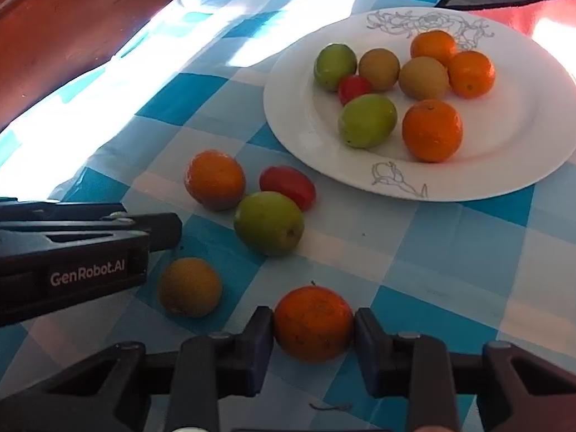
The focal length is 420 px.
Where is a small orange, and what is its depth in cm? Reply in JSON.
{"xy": [313, 324], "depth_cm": 13.1}
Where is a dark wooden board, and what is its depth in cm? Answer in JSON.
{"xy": [11, 41], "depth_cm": 27.7}
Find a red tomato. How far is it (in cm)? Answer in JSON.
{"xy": [287, 187], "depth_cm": 20.3}
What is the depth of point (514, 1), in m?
0.289
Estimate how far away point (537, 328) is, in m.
0.156
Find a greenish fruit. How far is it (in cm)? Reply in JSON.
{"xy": [269, 224], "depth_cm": 18.4}
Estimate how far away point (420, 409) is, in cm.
6.5
